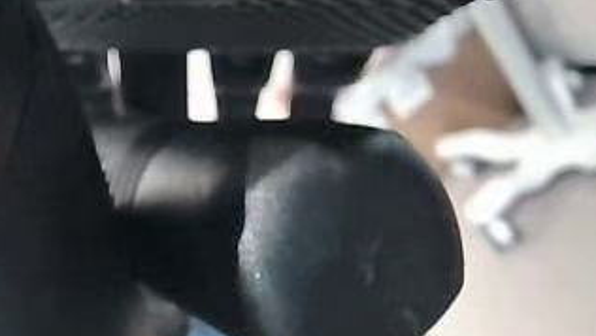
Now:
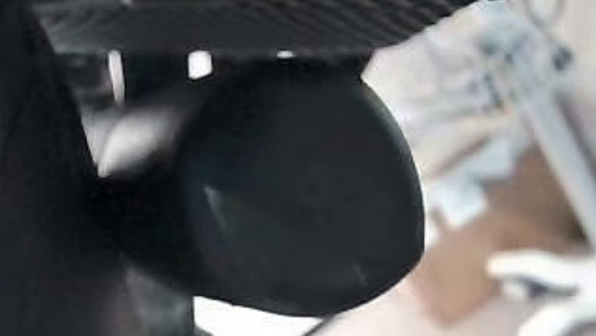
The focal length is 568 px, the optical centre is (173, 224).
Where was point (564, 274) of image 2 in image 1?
[505, 149]
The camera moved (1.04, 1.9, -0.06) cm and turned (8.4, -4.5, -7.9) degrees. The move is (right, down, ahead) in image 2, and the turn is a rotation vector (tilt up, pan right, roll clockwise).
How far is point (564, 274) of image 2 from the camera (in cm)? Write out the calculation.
Match in image 1: (505, 149)
Lens distortion: small
Without the rotation = (505, 149) rotated by (-8.4, 4.5, 7.9) degrees = (569, 282)
Parallax in y = 282 - 274 = 8 px, too small to triangulate
Depth by eye ≈ 116.3 cm
